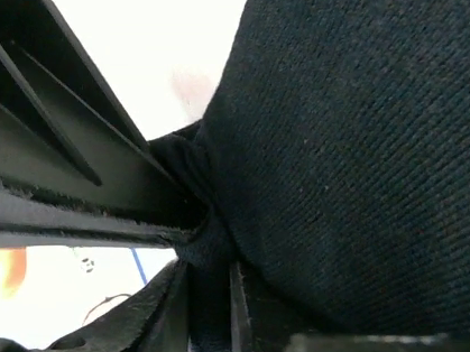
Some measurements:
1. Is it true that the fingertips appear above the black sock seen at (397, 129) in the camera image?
No.
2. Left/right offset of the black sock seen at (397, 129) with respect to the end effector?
Right: 0.034 m.
